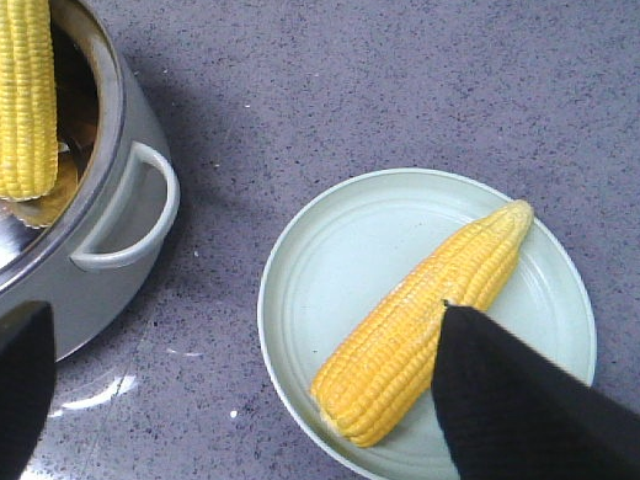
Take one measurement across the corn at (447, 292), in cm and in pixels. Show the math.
True size ≈ 18.0 cm
Edges: (331, 427), (526, 202)
Size in pixels = √((526 - 331)² + (427 - 202)²) = 298 px
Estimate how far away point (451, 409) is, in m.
0.114
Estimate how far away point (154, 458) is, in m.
0.376
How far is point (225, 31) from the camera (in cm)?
51.5
